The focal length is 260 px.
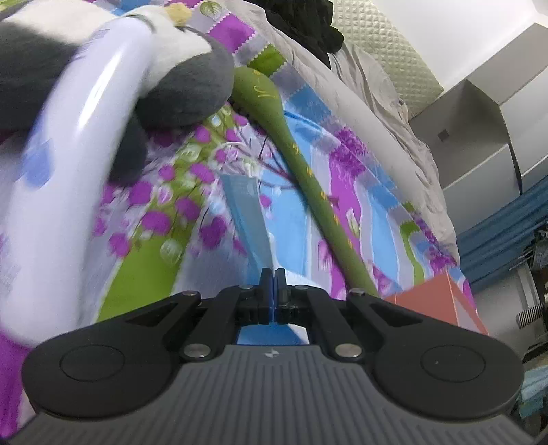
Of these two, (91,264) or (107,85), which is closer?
(107,85)

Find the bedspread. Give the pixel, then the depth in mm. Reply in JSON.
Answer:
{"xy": [164, 219], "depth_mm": 198}

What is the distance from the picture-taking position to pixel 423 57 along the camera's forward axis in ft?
4.423

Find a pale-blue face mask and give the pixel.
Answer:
(245, 209)

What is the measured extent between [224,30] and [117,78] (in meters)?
0.334

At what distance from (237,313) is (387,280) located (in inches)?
13.94

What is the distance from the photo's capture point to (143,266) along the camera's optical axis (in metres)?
0.169

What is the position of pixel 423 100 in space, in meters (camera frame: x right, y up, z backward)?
(1.113, 0.846, -1.525)

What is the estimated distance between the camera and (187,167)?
23.6 cm

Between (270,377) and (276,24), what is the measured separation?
31.33 inches

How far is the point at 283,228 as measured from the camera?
28.8 cm

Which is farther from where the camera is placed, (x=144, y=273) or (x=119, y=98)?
(x=144, y=273)

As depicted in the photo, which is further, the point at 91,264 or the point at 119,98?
the point at 91,264

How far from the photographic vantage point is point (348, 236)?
0.356m

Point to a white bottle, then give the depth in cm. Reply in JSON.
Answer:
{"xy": [69, 164], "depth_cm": 9.5}

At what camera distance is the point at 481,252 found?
68.06 inches

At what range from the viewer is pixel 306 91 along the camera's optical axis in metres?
0.435

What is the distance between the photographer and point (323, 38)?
702 millimetres

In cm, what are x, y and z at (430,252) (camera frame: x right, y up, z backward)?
(42.8, -10.4, -60.0)

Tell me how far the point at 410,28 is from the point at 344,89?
1.448 m
